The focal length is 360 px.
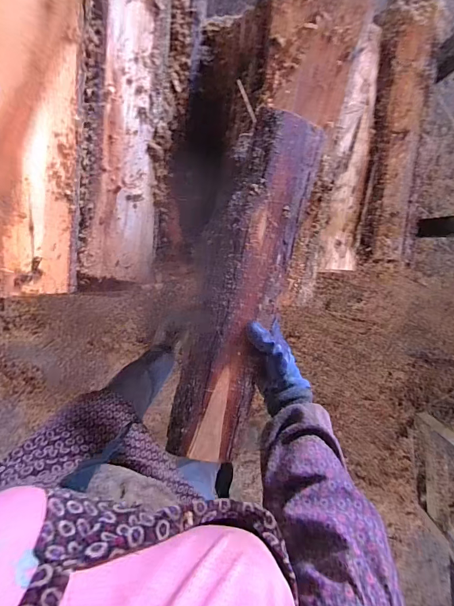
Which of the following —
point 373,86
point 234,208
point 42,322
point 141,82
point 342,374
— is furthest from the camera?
point 342,374

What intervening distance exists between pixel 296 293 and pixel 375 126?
42.6 centimetres

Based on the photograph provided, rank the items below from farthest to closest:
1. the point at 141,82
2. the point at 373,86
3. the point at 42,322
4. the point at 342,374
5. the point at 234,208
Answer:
1. the point at 342,374
2. the point at 42,322
3. the point at 373,86
4. the point at 141,82
5. the point at 234,208

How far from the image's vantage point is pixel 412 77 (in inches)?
28.96

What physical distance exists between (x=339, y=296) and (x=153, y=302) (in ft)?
2.08

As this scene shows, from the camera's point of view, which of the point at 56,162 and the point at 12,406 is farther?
the point at 12,406

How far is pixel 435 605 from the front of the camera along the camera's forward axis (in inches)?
61.30

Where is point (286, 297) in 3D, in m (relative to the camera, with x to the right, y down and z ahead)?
(0.108, -0.011, 0.649)

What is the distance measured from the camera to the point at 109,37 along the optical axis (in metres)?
0.53

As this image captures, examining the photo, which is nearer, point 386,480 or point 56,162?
point 56,162

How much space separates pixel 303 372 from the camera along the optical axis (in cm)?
130.8

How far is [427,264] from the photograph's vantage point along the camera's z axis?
1265 mm

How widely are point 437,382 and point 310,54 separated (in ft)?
4.19

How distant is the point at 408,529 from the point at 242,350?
1.53 m

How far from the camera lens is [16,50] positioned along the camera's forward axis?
335 millimetres

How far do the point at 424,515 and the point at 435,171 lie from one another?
4.412 feet

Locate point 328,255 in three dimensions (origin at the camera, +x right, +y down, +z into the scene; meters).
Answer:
(0.222, -0.105, 0.778)

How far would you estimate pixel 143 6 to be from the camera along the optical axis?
1.783 feet

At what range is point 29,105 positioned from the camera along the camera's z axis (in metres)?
0.39

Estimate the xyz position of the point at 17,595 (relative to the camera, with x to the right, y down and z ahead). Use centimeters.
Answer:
(-10.6, 14.8, 19.4)

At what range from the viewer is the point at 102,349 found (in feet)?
4.00

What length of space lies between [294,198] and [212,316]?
8.07 inches
